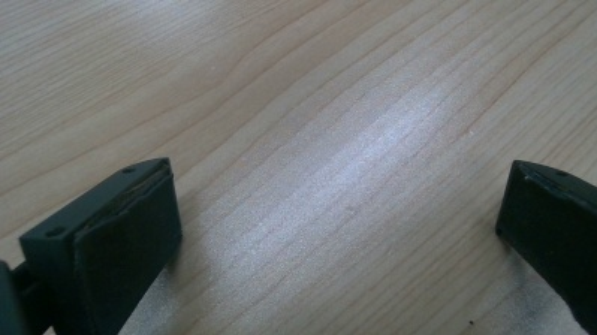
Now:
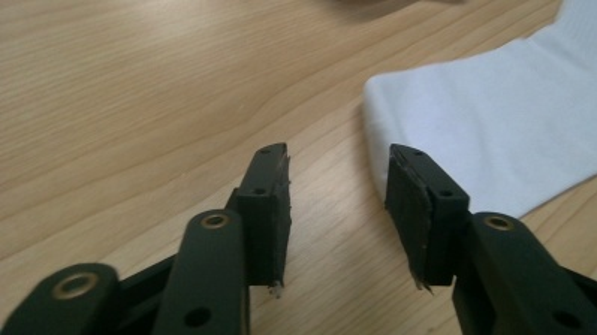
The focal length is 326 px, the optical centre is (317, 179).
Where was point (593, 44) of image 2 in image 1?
out of view
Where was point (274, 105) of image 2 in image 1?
[252, 61]
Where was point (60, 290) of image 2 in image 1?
on the gripper
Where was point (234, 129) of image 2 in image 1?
[205, 95]
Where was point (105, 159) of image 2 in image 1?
[54, 145]
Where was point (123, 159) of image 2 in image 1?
[76, 143]
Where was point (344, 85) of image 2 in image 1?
[336, 29]
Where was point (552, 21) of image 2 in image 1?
out of view
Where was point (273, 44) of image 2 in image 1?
out of view
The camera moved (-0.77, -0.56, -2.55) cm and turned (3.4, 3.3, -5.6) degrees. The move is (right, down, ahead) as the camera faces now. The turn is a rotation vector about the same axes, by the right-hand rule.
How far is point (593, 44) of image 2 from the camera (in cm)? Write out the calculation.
Same point in image 1: out of view, so can't triangulate
Estimated depth: about 19.4 cm
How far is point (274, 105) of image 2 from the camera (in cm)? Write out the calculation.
Same point in image 1: (252, 61)
Lens distortion: small
Without the rotation = (252, 61) rotated by (-3.4, -3.3, 5.6) degrees = (245, 75)
Disparity in y = 75 - 105 = -30 px
Pixels from centre = 75 - 179 = -104 px
Depth = (focal length * move down - pixels from centre * move ahead) / disparity = (326 * (-0.56) - (-104) * (-2.55)) / (-30) = (-182.56 - 265.2) / (-30) = -447.76 / (-30) = 14.9 cm
